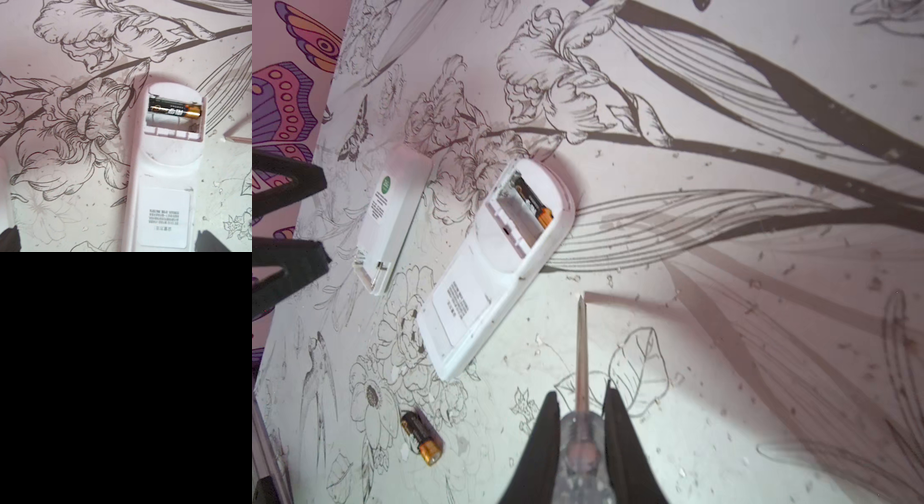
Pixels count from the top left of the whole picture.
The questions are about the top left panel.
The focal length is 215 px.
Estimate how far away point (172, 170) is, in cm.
17.0
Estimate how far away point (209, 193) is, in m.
0.190
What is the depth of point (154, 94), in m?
0.176
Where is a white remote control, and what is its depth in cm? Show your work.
Position in the image: (163, 186)
Edges: (129, 180), (196, 187)
Span in pixels = sqrt((196 - 129)**2 + (187 - 180)**2) = 67 px
True span ~ 5.5 cm
Depth = focal length * true span / span in pixels = 215 * 5.5 / 67 = 17.6 cm
